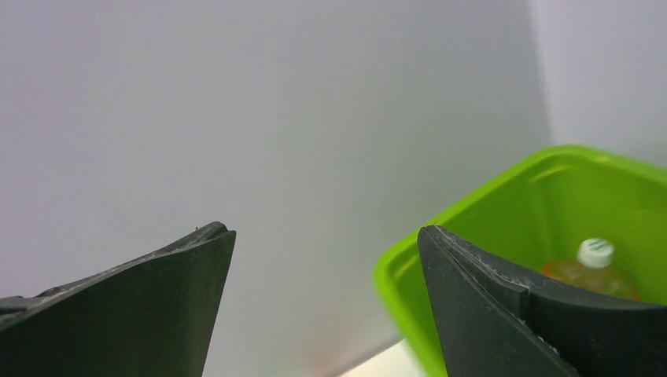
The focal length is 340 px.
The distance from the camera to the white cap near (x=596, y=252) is 39.2 centimetres.
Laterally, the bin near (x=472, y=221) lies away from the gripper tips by 19.0 centimetres to the right.
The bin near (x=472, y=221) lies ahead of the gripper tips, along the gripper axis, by 17.4 centimetres.
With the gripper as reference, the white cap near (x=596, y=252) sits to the right.
